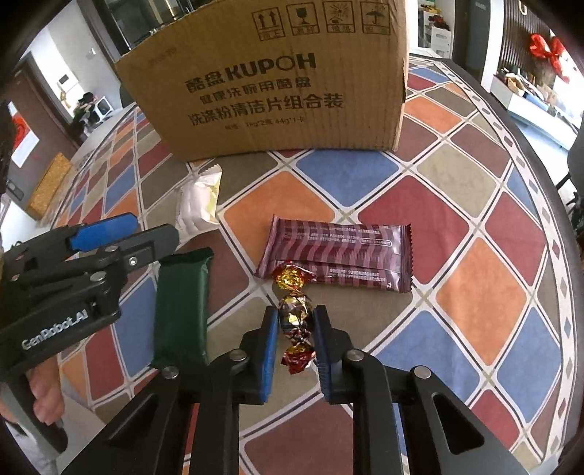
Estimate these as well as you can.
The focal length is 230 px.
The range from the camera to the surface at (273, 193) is 17.5 cm.
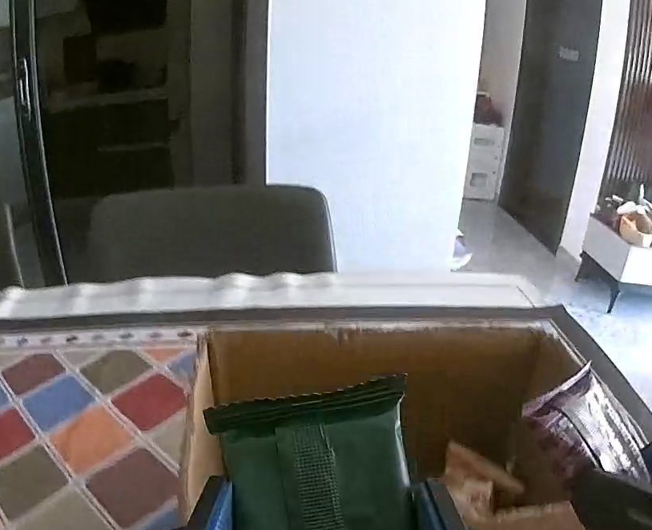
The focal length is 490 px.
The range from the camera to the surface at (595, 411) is 14.8 cm.
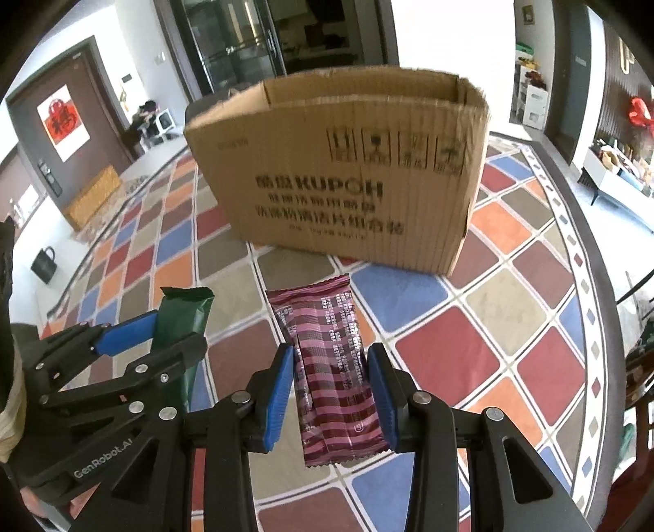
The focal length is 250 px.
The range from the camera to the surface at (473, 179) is 12.2 cm.
